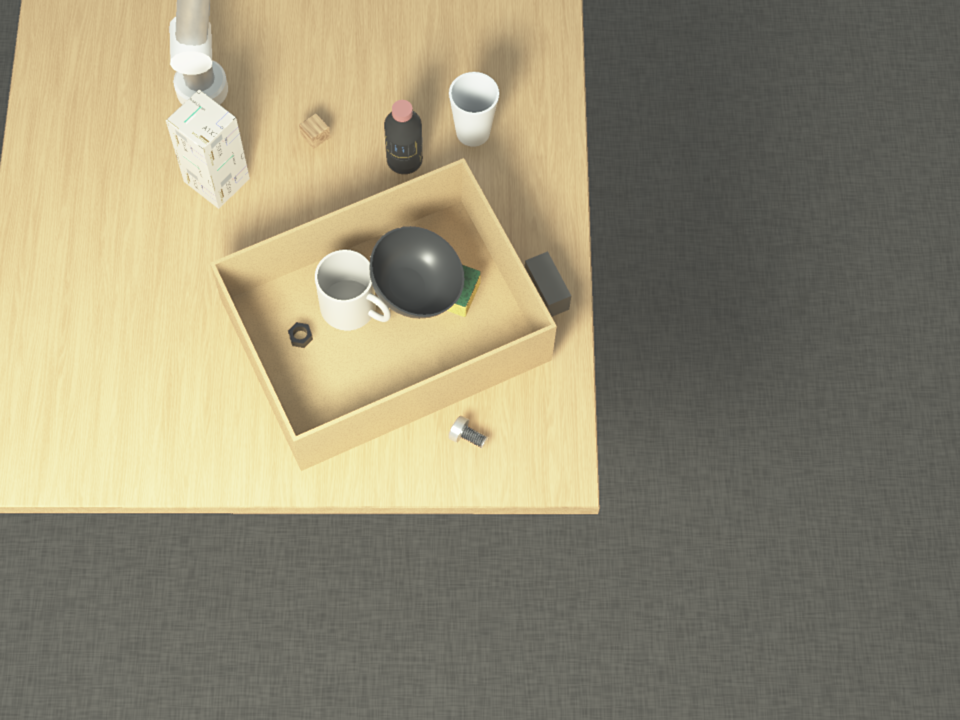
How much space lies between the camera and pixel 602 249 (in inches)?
138.92

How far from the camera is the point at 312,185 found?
253.3 cm

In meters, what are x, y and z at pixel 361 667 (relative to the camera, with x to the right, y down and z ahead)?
(-0.227, 0.589, 3.162)

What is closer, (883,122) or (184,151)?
(184,151)

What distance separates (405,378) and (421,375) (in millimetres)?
24

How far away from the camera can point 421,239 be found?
2.397 m

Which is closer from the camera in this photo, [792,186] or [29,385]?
[29,385]

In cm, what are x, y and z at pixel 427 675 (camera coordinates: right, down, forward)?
(-10.0, 60.3, 315.8)

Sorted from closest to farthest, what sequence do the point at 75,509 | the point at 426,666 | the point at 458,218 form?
the point at 75,509 → the point at 458,218 → the point at 426,666

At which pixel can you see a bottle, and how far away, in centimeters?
(403, 138), 244.9 centimeters

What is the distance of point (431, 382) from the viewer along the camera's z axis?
2281mm

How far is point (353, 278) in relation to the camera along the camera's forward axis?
2.455 metres

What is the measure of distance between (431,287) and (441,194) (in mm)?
158

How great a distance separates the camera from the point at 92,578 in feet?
10.574

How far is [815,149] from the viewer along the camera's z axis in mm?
3636

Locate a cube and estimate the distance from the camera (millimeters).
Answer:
[314,131], 2533 millimeters

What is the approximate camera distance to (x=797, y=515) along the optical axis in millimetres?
3298

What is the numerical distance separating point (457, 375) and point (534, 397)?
15.0 centimetres

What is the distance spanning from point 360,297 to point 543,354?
0.277 meters
